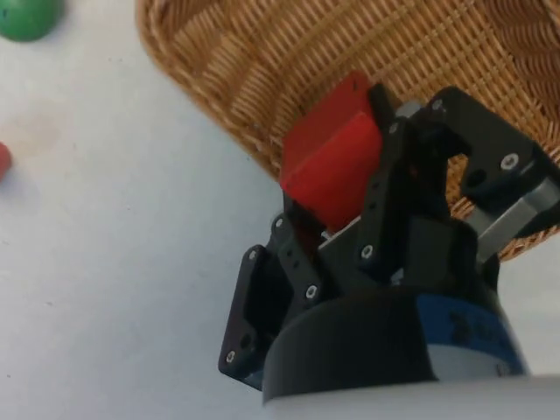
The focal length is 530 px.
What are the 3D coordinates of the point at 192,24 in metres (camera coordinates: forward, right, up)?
(0.302, -0.051, 0.110)

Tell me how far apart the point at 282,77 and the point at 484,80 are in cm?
13.6

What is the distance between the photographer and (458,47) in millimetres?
345

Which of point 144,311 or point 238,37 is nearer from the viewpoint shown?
point 238,37

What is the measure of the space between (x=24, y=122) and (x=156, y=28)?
5.76 inches

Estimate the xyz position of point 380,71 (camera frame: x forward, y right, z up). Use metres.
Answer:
(0.348, 0.064, 0.096)

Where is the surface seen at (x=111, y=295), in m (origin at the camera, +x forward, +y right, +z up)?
(0.466, -0.148, -0.066)

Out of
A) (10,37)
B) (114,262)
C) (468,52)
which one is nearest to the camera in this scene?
(10,37)

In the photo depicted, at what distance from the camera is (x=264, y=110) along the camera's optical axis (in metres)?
0.33

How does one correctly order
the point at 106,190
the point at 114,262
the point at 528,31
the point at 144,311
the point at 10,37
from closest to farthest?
the point at 10,37, the point at 528,31, the point at 106,190, the point at 114,262, the point at 144,311

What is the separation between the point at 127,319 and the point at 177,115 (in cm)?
21.1

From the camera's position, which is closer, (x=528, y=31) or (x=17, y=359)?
(x=528, y=31)

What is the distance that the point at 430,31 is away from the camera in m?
0.34

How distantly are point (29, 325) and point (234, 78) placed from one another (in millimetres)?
312

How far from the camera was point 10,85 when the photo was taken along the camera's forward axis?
35.0cm

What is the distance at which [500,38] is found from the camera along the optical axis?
0.34 meters

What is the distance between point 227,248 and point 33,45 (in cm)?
20.4

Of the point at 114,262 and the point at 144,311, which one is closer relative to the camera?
the point at 114,262

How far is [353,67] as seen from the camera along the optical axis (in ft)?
1.14

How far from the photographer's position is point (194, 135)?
381 mm

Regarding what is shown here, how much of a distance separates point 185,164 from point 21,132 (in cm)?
11.3

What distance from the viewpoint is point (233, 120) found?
0.31 meters

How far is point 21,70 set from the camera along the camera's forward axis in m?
0.34
